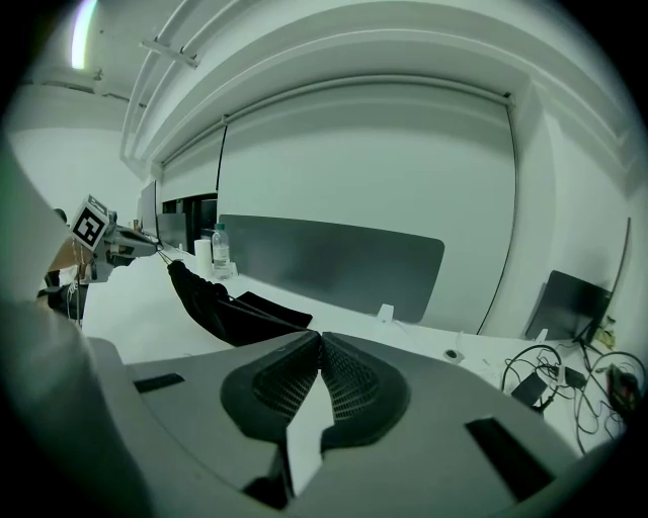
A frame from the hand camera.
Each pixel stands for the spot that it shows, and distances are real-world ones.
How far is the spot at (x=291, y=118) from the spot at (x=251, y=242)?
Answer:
71.7 cm
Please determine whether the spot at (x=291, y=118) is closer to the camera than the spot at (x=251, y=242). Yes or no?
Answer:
no
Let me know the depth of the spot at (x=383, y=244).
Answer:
37.0 cm
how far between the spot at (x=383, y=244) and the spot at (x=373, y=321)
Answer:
21.6 cm
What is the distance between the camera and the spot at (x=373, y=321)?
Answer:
40.4 cm
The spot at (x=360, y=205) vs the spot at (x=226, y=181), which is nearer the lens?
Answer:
the spot at (x=360, y=205)
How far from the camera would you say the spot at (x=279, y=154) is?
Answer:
71.6 cm
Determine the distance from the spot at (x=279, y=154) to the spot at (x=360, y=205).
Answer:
52.5 cm
